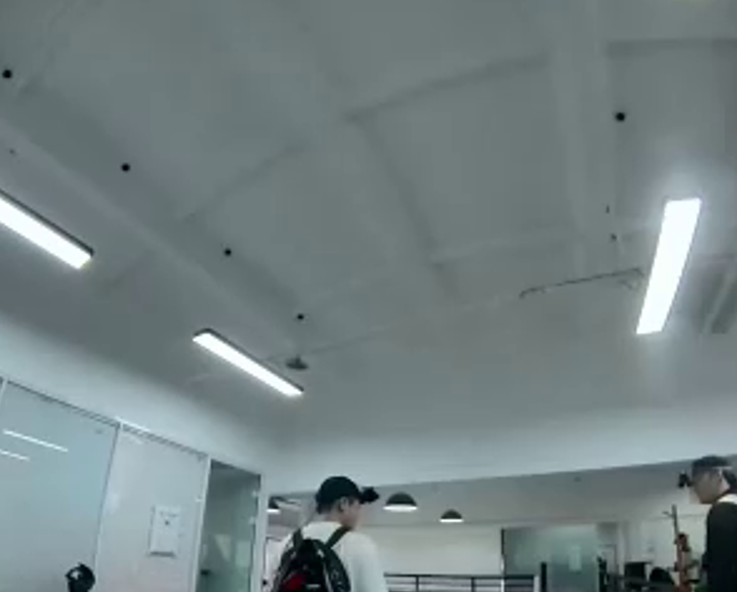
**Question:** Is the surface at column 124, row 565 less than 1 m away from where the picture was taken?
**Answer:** no

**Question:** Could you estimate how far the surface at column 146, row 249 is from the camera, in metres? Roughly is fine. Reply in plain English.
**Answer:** The surface at column 146, row 249 sits about 3.1 m away.

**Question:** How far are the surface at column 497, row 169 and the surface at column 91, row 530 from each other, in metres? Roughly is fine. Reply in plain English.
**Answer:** 4.1 m or so.

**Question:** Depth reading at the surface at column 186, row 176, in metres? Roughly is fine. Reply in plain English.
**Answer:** Looks like 2.7 m.

